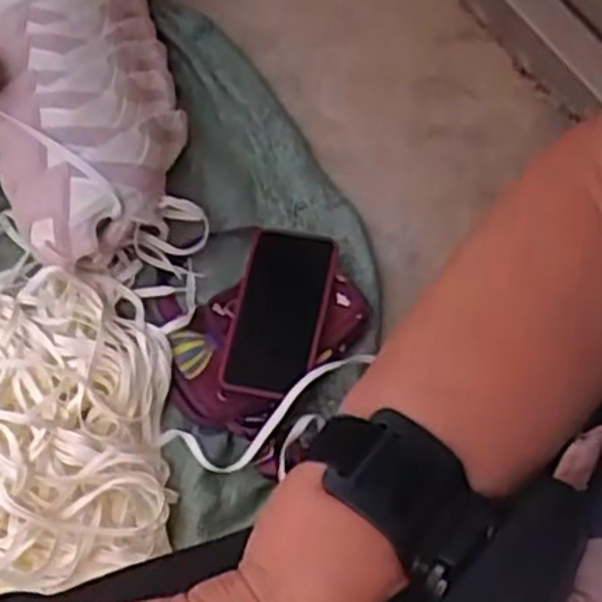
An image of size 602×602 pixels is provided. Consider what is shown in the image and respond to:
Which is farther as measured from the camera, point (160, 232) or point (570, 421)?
point (160, 232)

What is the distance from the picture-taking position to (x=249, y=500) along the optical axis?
758 mm

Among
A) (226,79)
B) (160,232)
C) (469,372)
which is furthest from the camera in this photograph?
(226,79)

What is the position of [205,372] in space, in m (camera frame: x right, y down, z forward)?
(-0.087, 0.065, 0.788)

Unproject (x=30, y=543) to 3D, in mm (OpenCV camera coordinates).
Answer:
(-225, 202, 700)

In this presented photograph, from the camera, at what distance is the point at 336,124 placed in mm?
982

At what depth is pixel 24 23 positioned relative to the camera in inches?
31.96

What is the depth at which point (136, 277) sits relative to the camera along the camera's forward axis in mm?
852

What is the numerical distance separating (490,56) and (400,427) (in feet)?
2.77

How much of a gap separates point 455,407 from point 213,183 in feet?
2.13

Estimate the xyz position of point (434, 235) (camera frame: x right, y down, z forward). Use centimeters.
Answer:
(13.5, -6.7, 92.1)

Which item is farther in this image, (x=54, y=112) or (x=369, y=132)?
(x=369, y=132)

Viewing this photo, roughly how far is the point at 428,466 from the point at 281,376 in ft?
2.71

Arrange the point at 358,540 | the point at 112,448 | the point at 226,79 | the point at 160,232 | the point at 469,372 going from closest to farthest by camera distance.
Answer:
the point at 358,540 < the point at 469,372 < the point at 112,448 < the point at 160,232 < the point at 226,79

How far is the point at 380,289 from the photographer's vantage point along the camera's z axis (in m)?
0.88

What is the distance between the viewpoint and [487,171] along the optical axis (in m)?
0.98

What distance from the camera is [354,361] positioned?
2.647 ft

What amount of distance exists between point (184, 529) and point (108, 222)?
0.28 m

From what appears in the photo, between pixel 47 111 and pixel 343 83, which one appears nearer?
pixel 47 111

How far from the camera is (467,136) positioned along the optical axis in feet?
3.30

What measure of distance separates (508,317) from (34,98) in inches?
23.61

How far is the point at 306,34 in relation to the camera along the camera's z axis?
39.47 inches

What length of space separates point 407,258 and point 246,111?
9.28 inches
